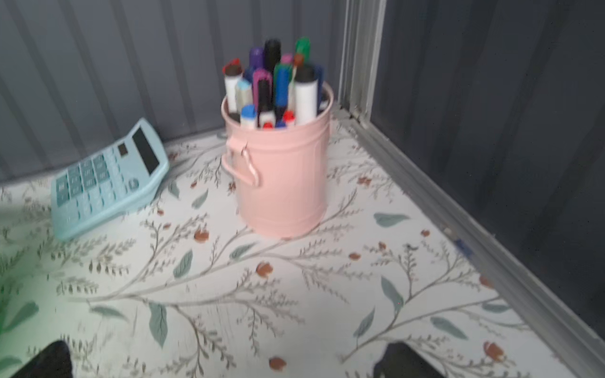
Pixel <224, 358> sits 9.1 inches from the camera.
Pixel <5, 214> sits 12.3 inches from the camera.
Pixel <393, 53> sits 17.8 inches from the camera.
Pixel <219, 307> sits 10.2 inches from the camera.
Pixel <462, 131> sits 15.1 inches from the camera.
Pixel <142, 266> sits 10.9 inches from the camera.
